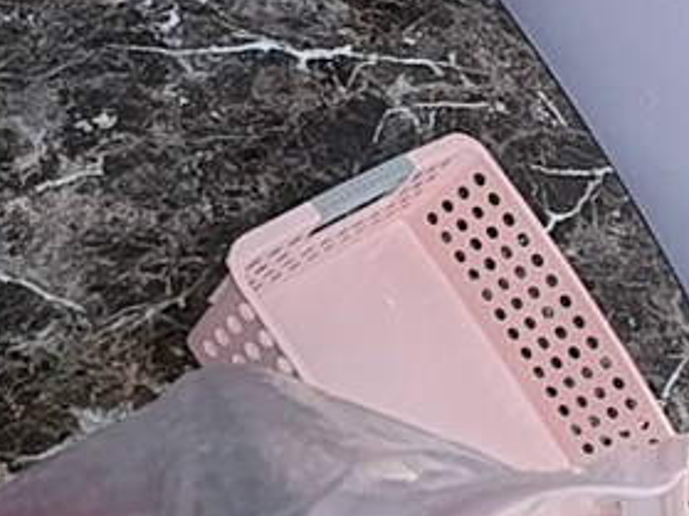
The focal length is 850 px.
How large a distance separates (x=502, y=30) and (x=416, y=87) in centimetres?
16.8

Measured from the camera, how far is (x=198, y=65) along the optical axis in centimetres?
53.9

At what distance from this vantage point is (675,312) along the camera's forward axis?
2.297ft

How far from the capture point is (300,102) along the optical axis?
0.570 m

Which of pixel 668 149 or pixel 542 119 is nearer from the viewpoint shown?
pixel 542 119

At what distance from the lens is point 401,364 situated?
1.641ft

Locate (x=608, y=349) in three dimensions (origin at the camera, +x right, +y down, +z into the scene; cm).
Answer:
(15.9, 5.1, 49.2)

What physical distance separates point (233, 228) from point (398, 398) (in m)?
0.137

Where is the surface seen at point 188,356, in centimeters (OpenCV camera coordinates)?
(-8.1, 5.1, 43.3)

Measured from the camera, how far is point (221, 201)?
1.618ft

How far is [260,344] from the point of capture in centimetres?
38.1

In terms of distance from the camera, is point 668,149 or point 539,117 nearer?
point 539,117

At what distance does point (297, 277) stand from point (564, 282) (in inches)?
6.26

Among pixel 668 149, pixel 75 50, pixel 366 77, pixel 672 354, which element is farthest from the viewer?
pixel 668 149

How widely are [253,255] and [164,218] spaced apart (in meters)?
0.109

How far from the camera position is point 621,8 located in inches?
30.55

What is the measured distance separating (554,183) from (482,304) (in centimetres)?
18.9

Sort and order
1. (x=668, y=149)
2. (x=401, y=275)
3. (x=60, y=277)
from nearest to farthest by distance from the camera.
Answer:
(x=60, y=277) → (x=401, y=275) → (x=668, y=149)

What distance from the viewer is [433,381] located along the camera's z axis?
50.8 centimetres

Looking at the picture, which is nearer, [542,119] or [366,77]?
[366,77]

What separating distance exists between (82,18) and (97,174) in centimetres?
12.1

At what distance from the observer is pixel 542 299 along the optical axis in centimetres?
51.4

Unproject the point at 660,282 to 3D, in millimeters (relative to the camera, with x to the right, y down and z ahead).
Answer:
(276, 15, 708)
